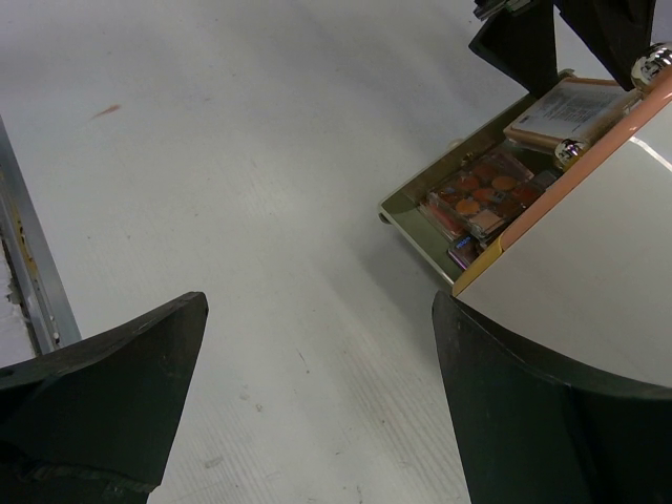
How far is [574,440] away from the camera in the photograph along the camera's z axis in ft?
0.208

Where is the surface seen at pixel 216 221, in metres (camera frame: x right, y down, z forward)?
(-0.115, -0.036, 0.395)

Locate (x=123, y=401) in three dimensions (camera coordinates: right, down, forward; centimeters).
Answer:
(-4.9, 3.3, 9.3)

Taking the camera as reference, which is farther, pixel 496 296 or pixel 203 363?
pixel 203 363

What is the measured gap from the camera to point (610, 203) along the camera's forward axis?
0.154 m

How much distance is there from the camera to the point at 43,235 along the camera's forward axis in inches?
15.45

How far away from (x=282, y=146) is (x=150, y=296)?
0.646 feet

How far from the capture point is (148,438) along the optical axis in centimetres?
10.6

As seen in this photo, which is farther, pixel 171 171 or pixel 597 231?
pixel 171 171

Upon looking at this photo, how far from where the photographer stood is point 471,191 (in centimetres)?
34.1

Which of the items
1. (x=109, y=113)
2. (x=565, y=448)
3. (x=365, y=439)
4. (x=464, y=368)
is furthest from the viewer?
(x=109, y=113)

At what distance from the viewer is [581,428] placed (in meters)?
0.062

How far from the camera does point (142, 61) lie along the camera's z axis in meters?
0.473

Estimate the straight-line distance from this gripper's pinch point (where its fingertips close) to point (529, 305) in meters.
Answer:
0.108

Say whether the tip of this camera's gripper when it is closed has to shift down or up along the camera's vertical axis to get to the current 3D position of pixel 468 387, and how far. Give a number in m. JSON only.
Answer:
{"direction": "down", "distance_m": 0.019}

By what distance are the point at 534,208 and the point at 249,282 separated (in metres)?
0.257

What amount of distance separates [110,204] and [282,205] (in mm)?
170

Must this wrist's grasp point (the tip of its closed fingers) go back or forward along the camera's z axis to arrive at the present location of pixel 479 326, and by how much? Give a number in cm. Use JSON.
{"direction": "back", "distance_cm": 3.9}

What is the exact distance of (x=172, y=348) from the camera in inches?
4.76

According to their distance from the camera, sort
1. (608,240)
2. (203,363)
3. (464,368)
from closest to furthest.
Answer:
(464,368) < (608,240) < (203,363)

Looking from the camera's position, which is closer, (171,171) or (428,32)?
(171,171)

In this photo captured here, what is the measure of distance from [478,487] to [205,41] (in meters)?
0.532

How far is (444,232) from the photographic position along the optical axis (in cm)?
33.3

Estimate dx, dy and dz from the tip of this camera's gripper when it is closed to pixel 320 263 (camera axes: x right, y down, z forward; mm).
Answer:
(-8, -12, 229)

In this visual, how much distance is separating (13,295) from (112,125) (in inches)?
7.77

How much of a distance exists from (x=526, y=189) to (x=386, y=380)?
19.7 centimetres

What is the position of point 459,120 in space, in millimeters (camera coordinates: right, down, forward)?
(132, -149, 441)
